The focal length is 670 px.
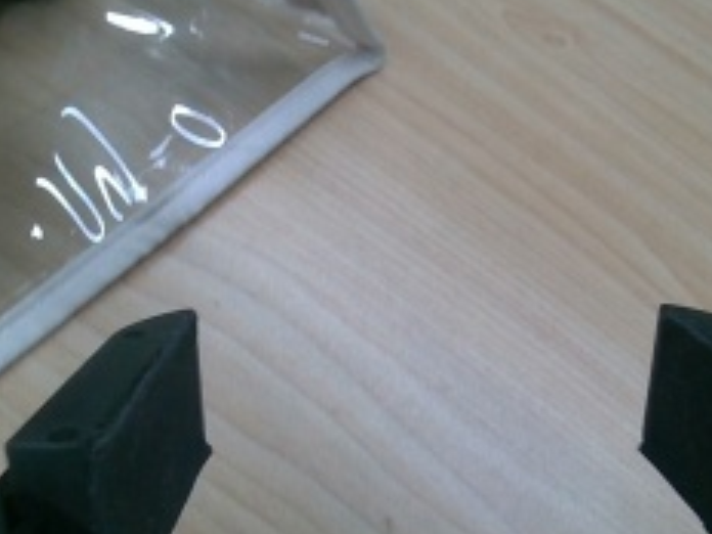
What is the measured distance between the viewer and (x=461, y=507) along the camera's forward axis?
17.4 cm

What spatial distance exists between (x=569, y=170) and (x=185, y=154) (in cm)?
13.3

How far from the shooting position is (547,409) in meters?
0.193

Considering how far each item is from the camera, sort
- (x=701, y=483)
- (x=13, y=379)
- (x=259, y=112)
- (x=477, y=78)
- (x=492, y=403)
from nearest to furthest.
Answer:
1. (x=701, y=483)
2. (x=13, y=379)
3. (x=492, y=403)
4. (x=259, y=112)
5. (x=477, y=78)

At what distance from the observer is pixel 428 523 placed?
171 millimetres

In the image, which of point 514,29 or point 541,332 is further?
point 514,29

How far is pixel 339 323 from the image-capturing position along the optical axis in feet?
0.635

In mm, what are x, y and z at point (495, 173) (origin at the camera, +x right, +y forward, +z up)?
(49, 233, 32)

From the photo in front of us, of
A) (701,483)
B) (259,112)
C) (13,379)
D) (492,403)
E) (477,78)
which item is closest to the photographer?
(701,483)

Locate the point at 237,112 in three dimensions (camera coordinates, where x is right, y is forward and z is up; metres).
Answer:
(-0.038, 0.221, 0.050)

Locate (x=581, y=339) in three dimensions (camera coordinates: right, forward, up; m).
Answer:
(0.071, 0.207, -0.023)

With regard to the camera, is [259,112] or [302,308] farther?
[259,112]

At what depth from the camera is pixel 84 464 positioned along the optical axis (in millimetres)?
64

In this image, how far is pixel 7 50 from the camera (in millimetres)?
217

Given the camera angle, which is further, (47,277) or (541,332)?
(541,332)

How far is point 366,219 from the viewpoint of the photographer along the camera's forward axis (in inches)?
8.39

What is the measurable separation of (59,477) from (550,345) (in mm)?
166

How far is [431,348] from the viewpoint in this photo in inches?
7.70

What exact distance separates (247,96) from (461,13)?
0.101m

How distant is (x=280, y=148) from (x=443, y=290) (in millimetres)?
70

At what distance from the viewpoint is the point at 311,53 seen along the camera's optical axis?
0.238 meters

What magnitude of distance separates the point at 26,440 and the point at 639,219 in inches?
8.64

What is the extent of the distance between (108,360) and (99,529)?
23 mm
